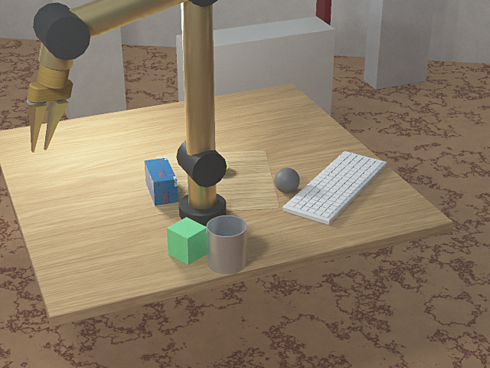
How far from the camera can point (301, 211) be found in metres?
2.126

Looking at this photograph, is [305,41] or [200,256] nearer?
[200,256]

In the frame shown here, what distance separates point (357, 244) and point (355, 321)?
793mm

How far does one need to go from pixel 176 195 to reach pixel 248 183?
0.209 metres

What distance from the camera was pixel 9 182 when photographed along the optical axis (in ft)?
7.497

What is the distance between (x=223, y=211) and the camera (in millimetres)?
2103

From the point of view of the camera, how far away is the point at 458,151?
149.21 inches

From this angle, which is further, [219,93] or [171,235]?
[219,93]

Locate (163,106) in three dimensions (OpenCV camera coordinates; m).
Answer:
(-0.258, -0.243, 2.707)

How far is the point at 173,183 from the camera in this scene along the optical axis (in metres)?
2.159

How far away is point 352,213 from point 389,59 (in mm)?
2342

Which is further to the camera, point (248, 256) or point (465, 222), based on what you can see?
point (465, 222)

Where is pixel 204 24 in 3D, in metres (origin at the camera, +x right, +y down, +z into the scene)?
(-0.088, -0.346, 1.868)

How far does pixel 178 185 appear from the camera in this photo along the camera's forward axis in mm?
2268

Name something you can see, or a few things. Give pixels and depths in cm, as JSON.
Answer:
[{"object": "mug", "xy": [227, 248], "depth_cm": 188.3}]

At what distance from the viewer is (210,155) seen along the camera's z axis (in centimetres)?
201.1

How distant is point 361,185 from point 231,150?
41.1cm

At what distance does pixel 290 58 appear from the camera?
3474 millimetres
